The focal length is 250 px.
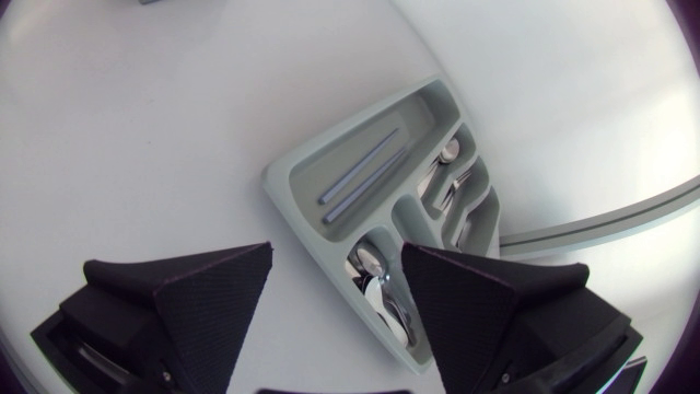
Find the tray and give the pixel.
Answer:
(312, 164)

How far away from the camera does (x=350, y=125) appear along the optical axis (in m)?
0.223

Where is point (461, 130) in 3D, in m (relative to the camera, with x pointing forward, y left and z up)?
(0.392, -0.211, 0.094)

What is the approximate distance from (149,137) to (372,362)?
1.000 ft

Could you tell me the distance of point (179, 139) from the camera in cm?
16.6

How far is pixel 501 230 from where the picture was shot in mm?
786

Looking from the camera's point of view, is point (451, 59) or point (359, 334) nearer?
point (359, 334)

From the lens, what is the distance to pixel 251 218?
190 mm

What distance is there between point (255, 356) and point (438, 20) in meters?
0.728

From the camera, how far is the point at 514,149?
595 millimetres

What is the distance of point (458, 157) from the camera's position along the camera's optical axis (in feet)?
1.303

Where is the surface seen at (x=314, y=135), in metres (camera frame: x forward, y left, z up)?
(0.251, 0.026, 0.050)

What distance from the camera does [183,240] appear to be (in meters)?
0.152

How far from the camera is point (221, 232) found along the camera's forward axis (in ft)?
0.563

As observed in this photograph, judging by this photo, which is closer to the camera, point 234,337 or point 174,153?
point 234,337

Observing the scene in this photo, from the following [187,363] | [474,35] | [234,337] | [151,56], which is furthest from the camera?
[474,35]

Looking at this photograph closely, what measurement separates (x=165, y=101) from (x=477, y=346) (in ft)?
0.800

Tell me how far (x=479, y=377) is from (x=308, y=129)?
0.791 feet
